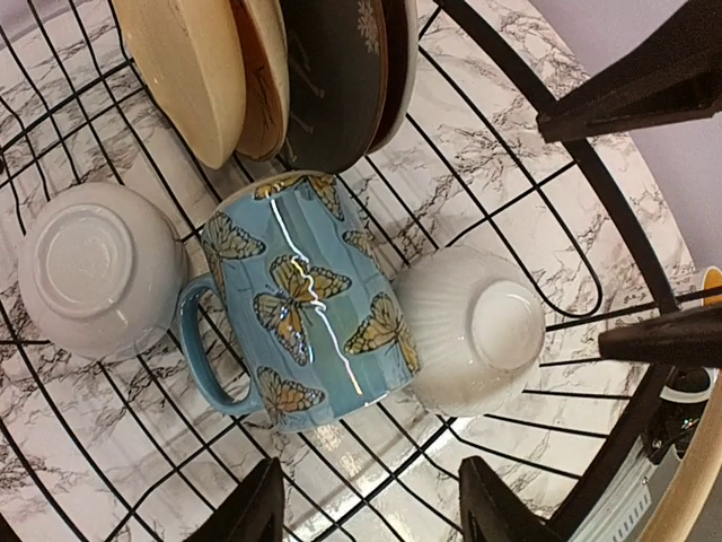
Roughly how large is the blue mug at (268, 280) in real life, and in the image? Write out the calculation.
Actual size ~ 11.1 cm
Edge pixels: (231, 196), (332, 421)
Size in the image = sqrt((332 - 231)**2 + (421 - 196)**2) = 247 px
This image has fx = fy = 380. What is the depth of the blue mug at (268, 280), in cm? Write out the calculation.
Distance from the camera = focal length * actual size / size in the image = 380 * 11.1 / 247 = 17.1 cm
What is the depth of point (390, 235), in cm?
29.5
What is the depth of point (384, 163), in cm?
30.6
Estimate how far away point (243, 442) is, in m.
0.237
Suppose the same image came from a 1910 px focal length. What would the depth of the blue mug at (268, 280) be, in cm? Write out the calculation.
Distance from the camera = focal length * actual size / size in the image = 1910 * 11.1 / 247 = 85.8 cm
